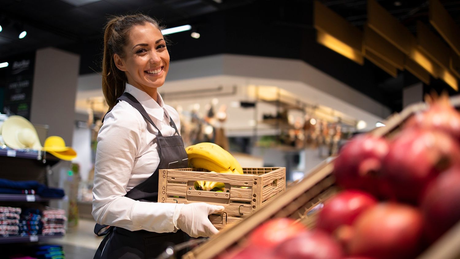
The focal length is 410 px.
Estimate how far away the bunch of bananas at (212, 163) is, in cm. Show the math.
Edge pixels: (189, 165), (241, 165)
Actual size ~ 23.2 cm
Size in the image = 241 - 189 = 52 px
Distance from the camera = focal length * actual size / size in the image = 410 * 23.2 / 52 = 182.9 cm
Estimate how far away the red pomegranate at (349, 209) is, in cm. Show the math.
Edge pixels: (320, 228), (363, 191)
Actual size ~ 8.1 cm
Size in the image = sqrt((363 - 320)**2 + (228 - 191)**2) = 57 px
Distance from the camera = focal length * actual size / size in the image = 410 * 8.1 / 57 = 58.3 cm
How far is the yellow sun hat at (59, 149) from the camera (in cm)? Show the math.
Edge pixels: (45, 140), (76, 157)
Actual size ~ 39.9 cm
Size in the image = sqrt((76 - 45)**2 + (157 - 140)**2) = 35 px
Distance from the camera = focal length * actual size / size in the image = 410 * 39.9 / 35 = 467.4 cm
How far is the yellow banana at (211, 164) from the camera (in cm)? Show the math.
Edge pixels: (189, 161), (228, 169)
Actual size ~ 18.5 cm
Size in the image = sqrt((228 - 189)**2 + (169 - 161)**2) = 40 px
Distance from the camera = focal length * actual size / size in the image = 410 * 18.5 / 40 = 189.6 cm
